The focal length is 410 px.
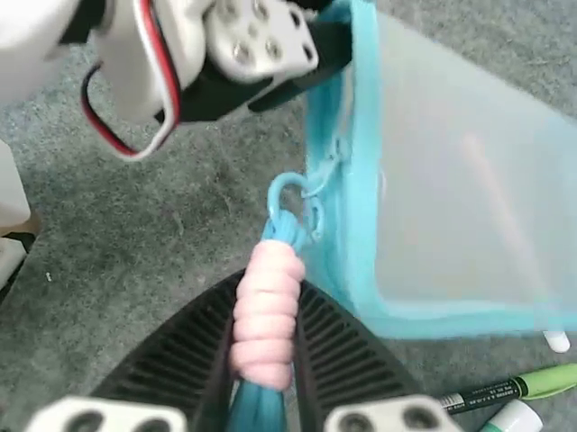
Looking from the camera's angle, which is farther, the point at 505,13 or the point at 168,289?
the point at 505,13

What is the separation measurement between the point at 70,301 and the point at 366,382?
0.596ft

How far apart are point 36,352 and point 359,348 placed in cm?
18.5

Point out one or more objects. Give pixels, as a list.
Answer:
- teal ring [288,193]

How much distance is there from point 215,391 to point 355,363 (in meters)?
0.031

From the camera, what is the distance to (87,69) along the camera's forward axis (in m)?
0.233

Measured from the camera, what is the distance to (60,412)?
71 millimetres

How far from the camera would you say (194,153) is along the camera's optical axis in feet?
0.769

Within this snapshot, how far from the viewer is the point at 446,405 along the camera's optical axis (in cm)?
22.8

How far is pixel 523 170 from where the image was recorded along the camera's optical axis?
0.876 feet

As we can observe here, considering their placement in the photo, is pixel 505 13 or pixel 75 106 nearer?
pixel 75 106

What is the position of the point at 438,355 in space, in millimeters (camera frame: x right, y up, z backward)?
(82, -80, -234)

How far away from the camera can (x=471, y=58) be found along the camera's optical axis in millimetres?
275

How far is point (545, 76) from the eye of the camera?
0.287 m

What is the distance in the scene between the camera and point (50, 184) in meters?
0.221

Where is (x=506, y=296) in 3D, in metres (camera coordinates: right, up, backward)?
(0.127, -0.049, -0.247)

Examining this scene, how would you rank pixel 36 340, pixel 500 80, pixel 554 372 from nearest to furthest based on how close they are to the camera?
pixel 36 340, pixel 554 372, pixel 500 80

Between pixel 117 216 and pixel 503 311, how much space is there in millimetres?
230
